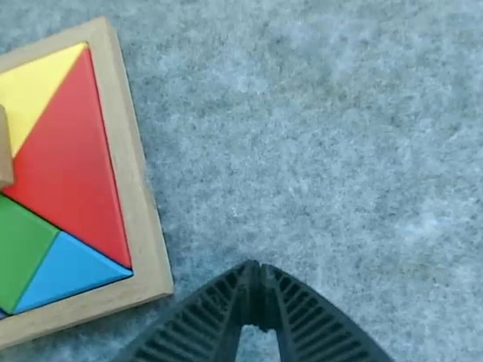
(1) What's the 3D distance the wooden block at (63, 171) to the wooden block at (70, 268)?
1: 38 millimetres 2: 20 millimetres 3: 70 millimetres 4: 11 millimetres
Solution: 1: 38 millimetres
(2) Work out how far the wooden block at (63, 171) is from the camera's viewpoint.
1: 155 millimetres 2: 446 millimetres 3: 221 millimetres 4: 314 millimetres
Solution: 1: 155 millimetres
